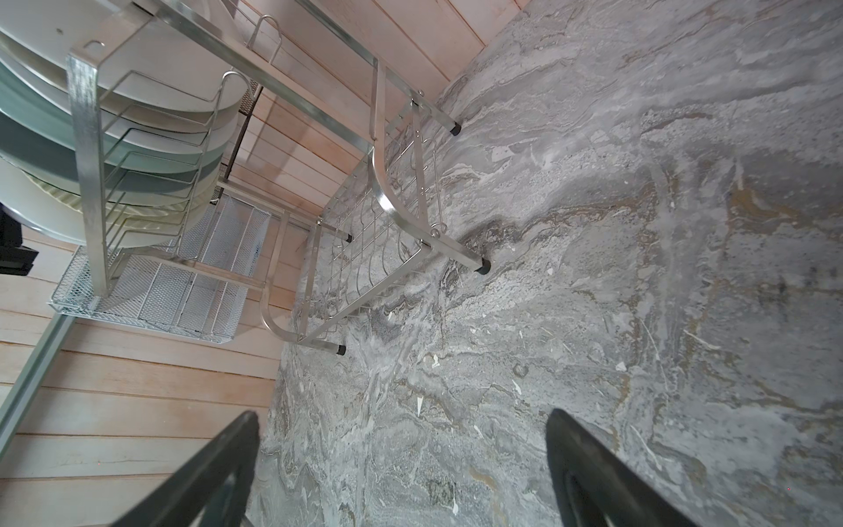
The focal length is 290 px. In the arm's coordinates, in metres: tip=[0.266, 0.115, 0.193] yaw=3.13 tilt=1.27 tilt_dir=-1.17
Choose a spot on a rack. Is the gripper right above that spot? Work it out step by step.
Rack: at (396, 214)
Spot straight below the gripper: (621, 447)
Offset right in the picture ≈ -0.069 m
Offset up in the picture ≈ 0.163 m
Picture right, in the arm's axes = (cos(yaw), sin(yaw)) = (cos(3.13), sin(3.13)) = (-1.000, 0.012)
Picture up, in the arm's axes = (-sin(yaw), cos(yaw)) = (-0.012, -1.000)
Move = offset right × picture right + offset up × picture up = -0.069 × (-1.000, 0.012) + 0.163 × (-0.012, -1.000) = (0.067, -0.164) m
Goal = tip + move = (0.266, 0.115) + (0.067, -0.164) = (0.333, -0.049) m
Length of the move = √(0.067² + (-0.164)²) = 0.177 m
Lined up (within 0.02 m)? 0.177 ≥ 0.02, so no
